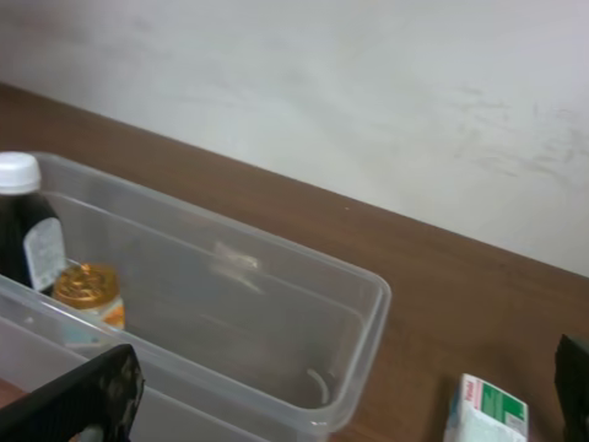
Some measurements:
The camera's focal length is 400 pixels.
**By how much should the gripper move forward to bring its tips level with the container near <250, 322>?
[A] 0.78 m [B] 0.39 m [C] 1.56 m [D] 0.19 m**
[D]

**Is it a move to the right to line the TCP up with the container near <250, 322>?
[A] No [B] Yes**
[A]

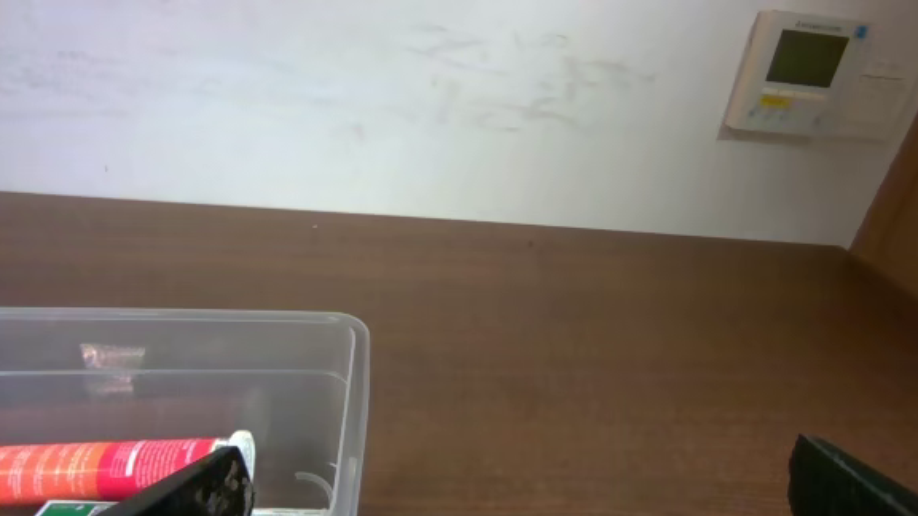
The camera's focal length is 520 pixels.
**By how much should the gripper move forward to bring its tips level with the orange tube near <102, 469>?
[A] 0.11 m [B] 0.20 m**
[A]

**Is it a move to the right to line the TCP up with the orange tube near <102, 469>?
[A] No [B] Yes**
[A]

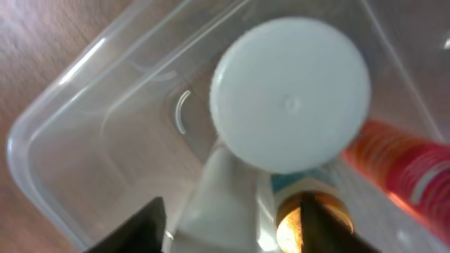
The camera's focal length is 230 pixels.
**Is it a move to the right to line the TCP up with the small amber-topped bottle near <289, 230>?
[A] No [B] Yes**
[B]

